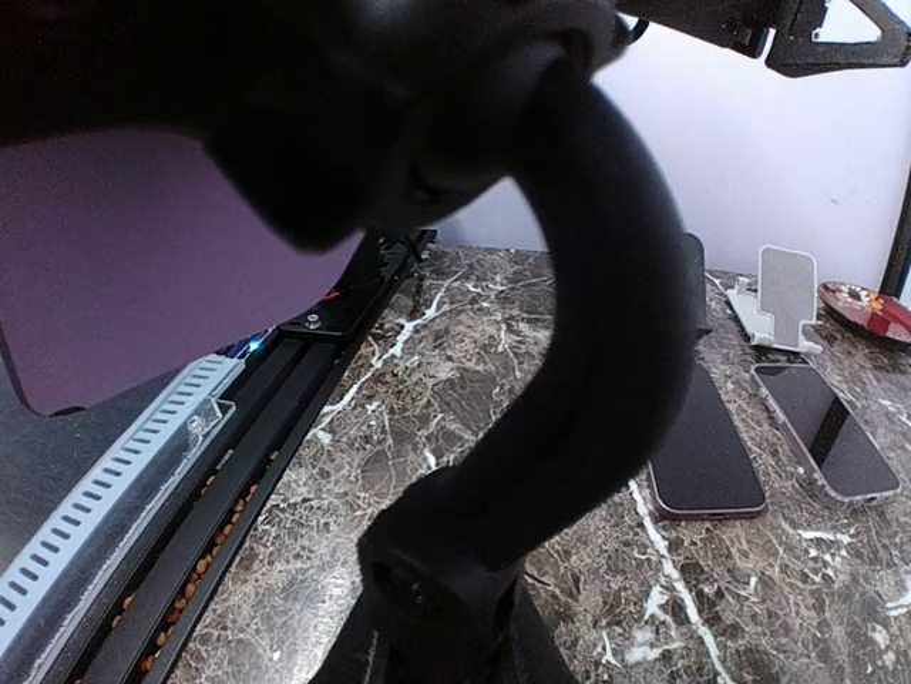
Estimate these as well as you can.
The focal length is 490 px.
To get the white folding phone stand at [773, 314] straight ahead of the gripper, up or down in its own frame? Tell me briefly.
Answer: The gripper should go down.
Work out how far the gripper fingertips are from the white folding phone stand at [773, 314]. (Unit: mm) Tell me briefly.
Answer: Estimated at 419 mm.
